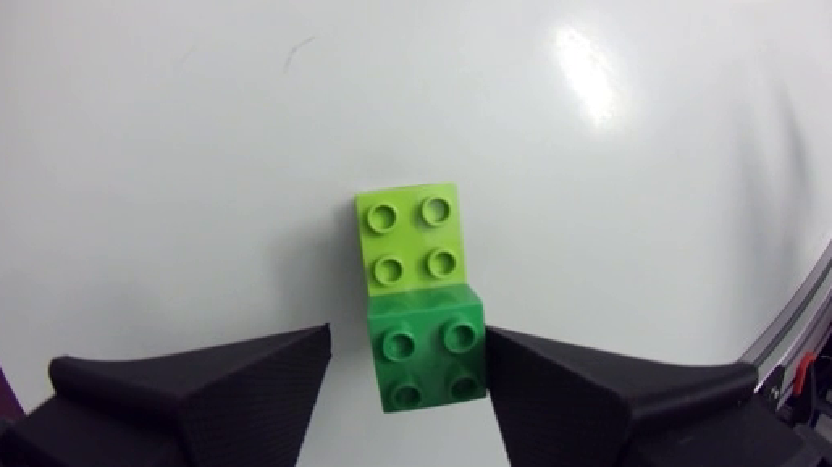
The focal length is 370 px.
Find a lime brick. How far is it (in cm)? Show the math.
Location: (409, 222)
Opposite edges: (360, 245), (461, 232)
Size in the image = √((461 − 360)² + (245 − 232)²) = 102 px
Actual size ≈ 3.1 cm
Depth = focal length × actual size / size in the image = 370 × 3.1 / 102 = 11.2 cm
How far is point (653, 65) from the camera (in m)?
0.163
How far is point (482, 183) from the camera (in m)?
0.168
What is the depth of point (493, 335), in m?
0.094
